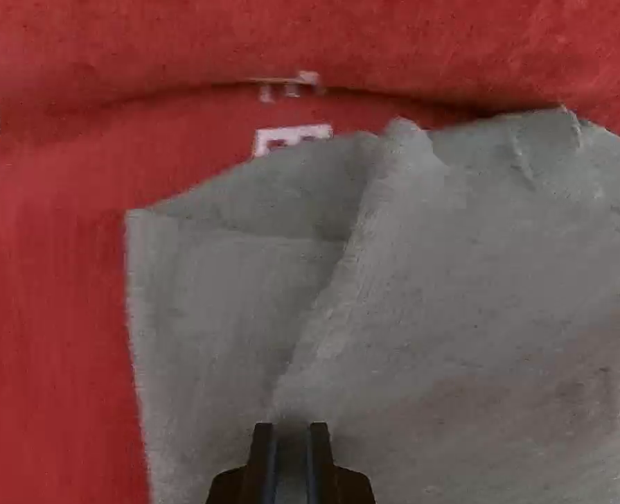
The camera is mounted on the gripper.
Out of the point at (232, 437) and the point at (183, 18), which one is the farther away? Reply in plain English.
The point at (183, 18).
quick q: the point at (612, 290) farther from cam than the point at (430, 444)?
Yep.
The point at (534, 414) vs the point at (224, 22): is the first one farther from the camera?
Nope.
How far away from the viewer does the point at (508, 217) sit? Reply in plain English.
15.0 centimeters.
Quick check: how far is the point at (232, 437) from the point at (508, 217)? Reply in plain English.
Best guess: 12.4 centimeters.
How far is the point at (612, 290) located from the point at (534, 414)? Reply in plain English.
approx 6.5 centimeters
